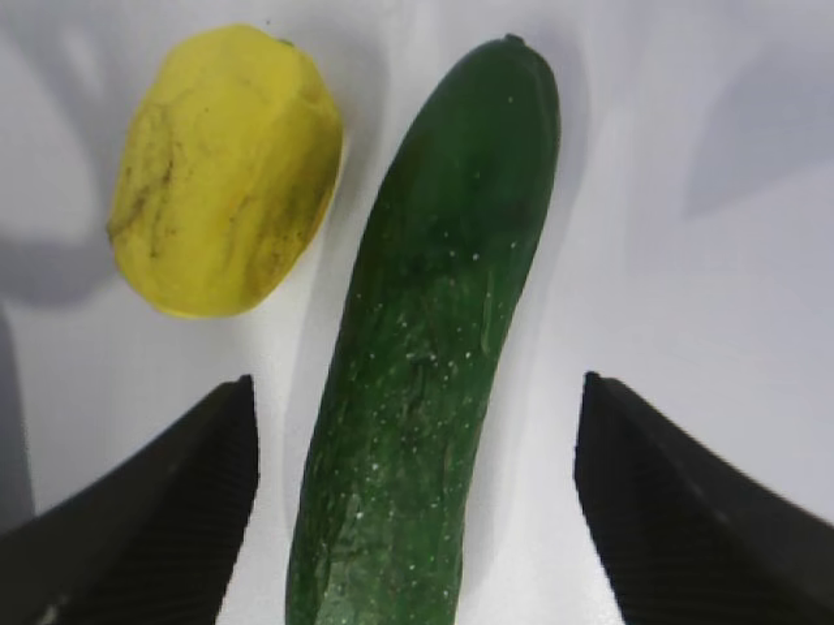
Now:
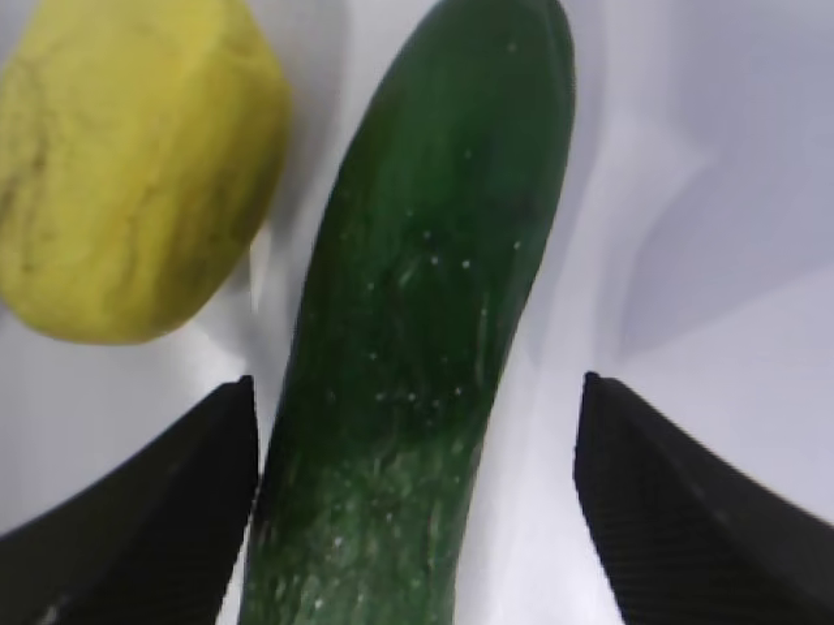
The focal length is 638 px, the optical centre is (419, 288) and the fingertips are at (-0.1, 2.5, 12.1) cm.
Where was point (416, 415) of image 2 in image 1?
[436, 371]
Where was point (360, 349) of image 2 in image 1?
[395, 319]
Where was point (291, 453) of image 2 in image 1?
[340, 399]
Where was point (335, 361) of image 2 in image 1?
[375, 325]
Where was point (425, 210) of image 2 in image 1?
[445, 216]
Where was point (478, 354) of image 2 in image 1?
[484, 327]
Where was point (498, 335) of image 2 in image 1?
[499, 313]
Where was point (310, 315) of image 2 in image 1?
[357, 295]
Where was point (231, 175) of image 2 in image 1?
[300, 190]
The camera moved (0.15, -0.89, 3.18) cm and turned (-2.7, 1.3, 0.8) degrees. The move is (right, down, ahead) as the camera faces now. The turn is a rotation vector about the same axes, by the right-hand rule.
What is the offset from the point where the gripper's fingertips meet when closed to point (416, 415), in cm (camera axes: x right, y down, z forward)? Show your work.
Match in image 1: (436, 371)
Lens distortion: small
Corrected for the turn = (436, 371) rotated by (2.7, -1.3, -0.8) degrees = (422, 340)
Disparity in y = 340 - 415 = -75 px
Pixels from centre = 340 - 288 = 52 px
Depth = (focal length * move down - pixels from centre * move ahead) / disparity = (638 * (-0.89) - 52 * 3.18) / (-75) = (-567.82 - 165.36) / (-75) = -733.18 / (-75) = 9.8 cm
Right of the camera = (x - centre x) * depth / focal length = (416 - 419) * 9.8 / 638 = 0.0 cm
Down from the camera = (y - centre y) * depth / focal length = (415 - 288) * 9.8 / 638 = 2.0 cm
Offset = (right, down, depth) - fingertips = (0.0, 2.0, 9.8) - (-0.1, 2.5, 12.1) = (0.1, -0.5, -2.3) cm
Between the fingers? maybe
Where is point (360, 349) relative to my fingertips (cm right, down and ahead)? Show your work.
Match in image 1: (395, 319)
Lens distortion: small
Corrected for the turn = (395, 319) rotated by (2.7, -1.3, -0.8) degrees = (381, 289)
Disparity in y = 289 - 349 = -60 px
Pixels from centre = 289 - 288 = 1 px
Depth = (focal length * move down - pixels from centre * move ahead) / disparity = (638 * (-0.89) - 1 * 3.18) / (-60) = (-567.82 - 3.18) / (-60) = -571 / (-60) = 9.5 cm
Right of the camera = (x - centre x) * depth / focal length = (360 - 419) * 9.5 / 638 = -0.9 cm
Down from the camera = (y - centre y) * depth / focal length = (349 - 288) * 9.5 / 638 = 0.9 cm
Offset = (right, down, depth) - fingertips = (-0.9, 0.9, 9.5) - (-0.1, 2.5, 12.1) = (-0.8, -1.6, -2.6) cm
Between the fingers? no
